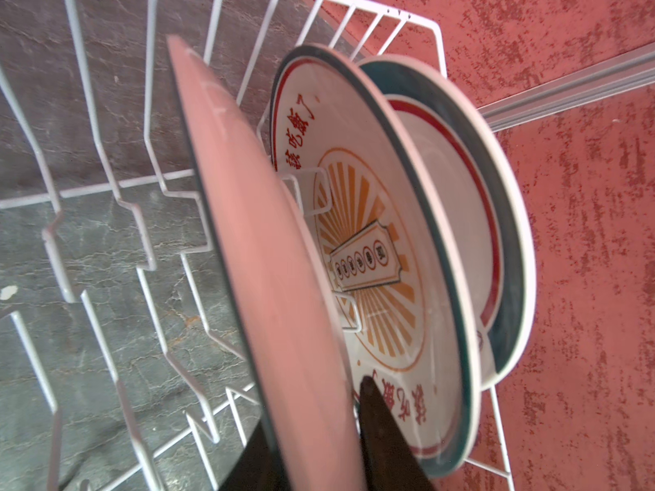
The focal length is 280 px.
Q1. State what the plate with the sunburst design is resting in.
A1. It is resting in a white wire rack.

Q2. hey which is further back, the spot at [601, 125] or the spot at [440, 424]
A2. spot at [601, 125]

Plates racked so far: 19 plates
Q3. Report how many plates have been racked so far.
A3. 19 plates

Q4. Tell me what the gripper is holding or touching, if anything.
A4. The dark gripper tips at the bottom edge are around or right beside the pink plate, but it isn't clear whether they are gripping it.

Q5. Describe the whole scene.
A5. Several plates stand on edge in a white wire dish rack, seen close up from above. One has an orange sunburst with red characters, and another nearer the camera has a pink surface. The rack sits on a grey, cracked-looking surface beside a mottled red one.

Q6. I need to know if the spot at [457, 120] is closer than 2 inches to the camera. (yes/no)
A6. no

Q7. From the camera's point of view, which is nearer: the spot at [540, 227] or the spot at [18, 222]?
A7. spot at [18, 222]

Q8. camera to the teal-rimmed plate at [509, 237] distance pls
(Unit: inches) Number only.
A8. 4.2

